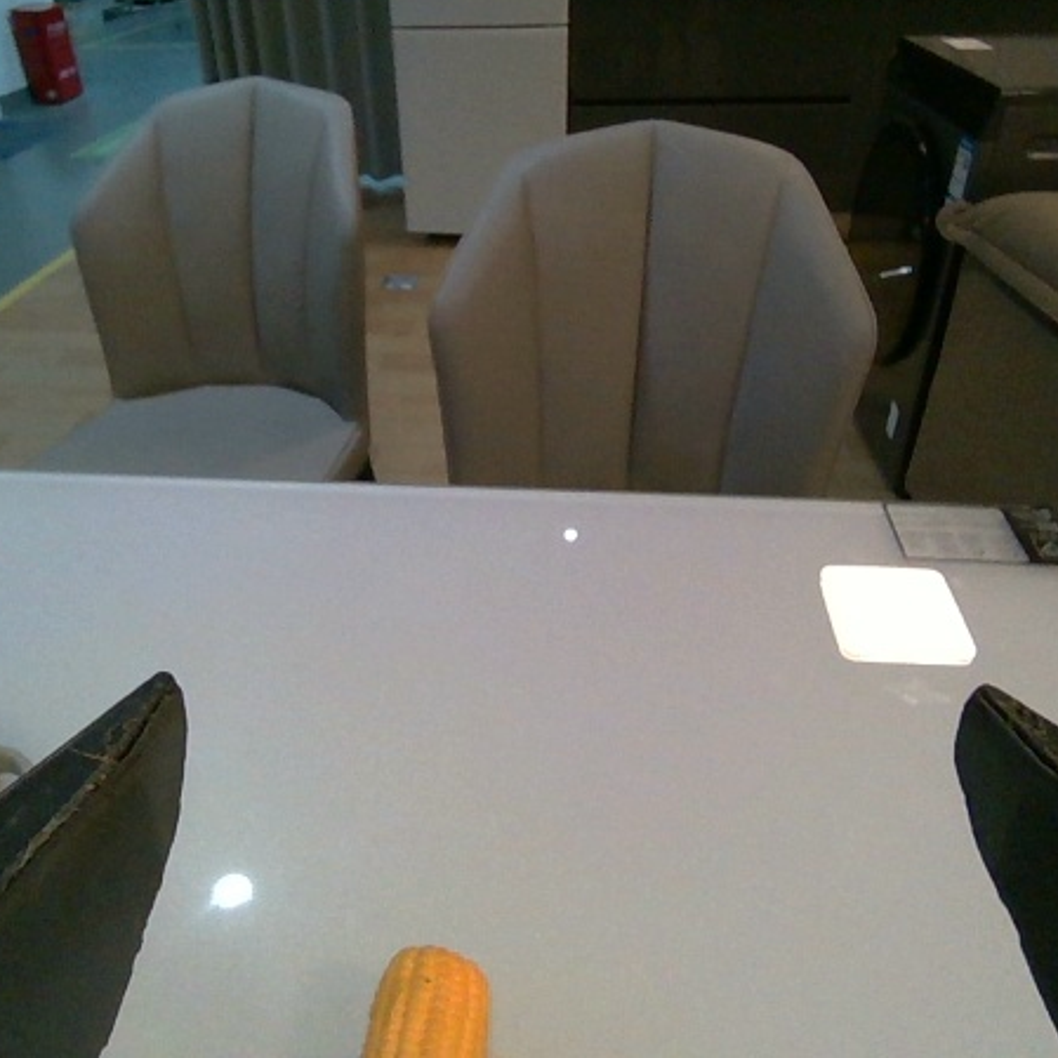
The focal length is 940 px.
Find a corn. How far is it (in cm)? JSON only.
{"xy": [432, 988], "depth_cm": 36.8}
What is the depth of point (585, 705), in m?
0.589
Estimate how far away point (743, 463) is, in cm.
109.9
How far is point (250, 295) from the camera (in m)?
1.427
